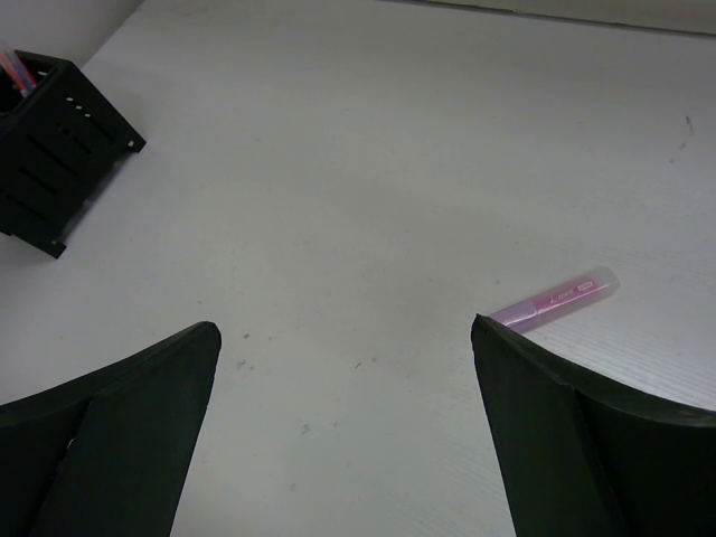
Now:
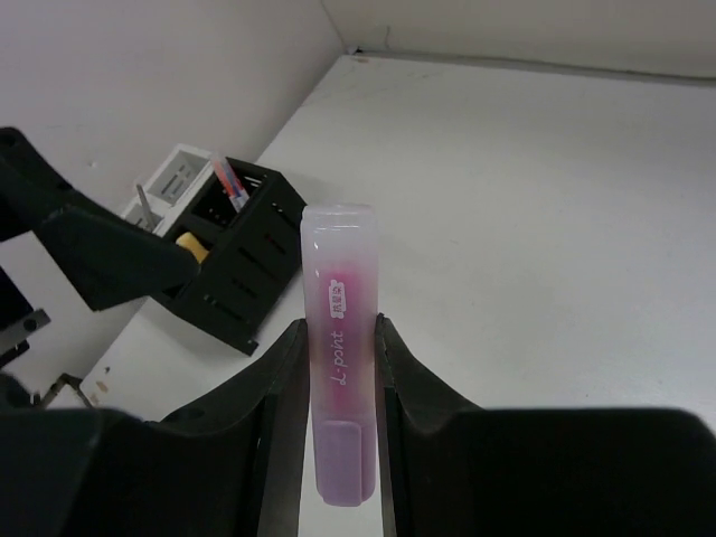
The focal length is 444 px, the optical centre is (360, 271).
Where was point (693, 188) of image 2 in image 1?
[445, 87]
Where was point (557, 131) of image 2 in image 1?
[351, 45]
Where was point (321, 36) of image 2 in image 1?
out of view
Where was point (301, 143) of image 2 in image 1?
[120, 60]
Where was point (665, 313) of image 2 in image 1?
[415, 182]
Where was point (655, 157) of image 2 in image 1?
[422, 64]
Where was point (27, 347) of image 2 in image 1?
out of view
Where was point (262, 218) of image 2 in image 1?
[53, 108]
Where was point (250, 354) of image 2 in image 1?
[56, 256]
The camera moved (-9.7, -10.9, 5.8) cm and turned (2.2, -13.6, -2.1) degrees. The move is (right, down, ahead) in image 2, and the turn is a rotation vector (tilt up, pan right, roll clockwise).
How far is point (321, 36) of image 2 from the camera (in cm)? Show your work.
Same point in image 1: out of view, so can't triangulate
Depth ≈ 79.3 cm
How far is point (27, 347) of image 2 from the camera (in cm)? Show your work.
Same point in image 1: out of view, so can't triangulate
Depth ≈ 21.4 cm
